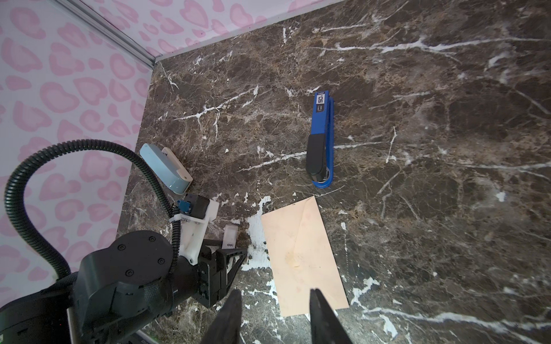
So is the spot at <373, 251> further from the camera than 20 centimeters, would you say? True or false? true
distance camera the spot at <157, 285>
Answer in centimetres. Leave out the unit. 18.6
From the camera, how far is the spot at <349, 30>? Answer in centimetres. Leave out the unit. 36.1
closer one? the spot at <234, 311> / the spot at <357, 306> spot at <234, 311>
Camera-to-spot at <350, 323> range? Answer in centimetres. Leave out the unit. 27.9
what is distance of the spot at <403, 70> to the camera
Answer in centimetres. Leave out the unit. 30.8
